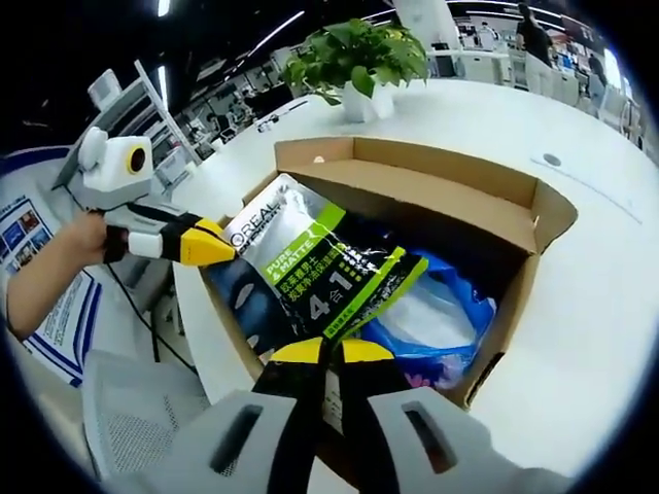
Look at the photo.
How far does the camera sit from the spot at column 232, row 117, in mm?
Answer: Approximately 4643 mm.
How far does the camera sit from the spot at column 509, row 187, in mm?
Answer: Approximately 186 mm.
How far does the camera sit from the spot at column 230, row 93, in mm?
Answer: Approximately 4668 mm.
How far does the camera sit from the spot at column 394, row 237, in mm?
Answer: Approximately 175 mm.
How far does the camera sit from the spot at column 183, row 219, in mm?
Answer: Approximately 165 mm.
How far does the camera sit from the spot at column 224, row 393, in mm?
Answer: Approximately 187 mm.
